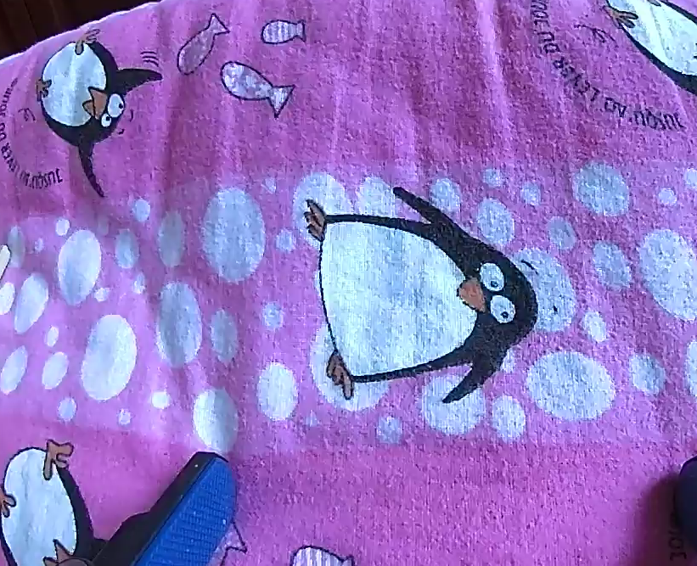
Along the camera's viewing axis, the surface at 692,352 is 101 mm out.
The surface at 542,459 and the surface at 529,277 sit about 43 mm from each other.
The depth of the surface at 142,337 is 135 mm.
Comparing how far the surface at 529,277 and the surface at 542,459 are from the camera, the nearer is the surface at 542,459.
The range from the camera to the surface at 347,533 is 98 mm.
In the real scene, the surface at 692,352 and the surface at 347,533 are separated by 88 mm, point to point.
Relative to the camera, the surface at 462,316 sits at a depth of 119 mm.
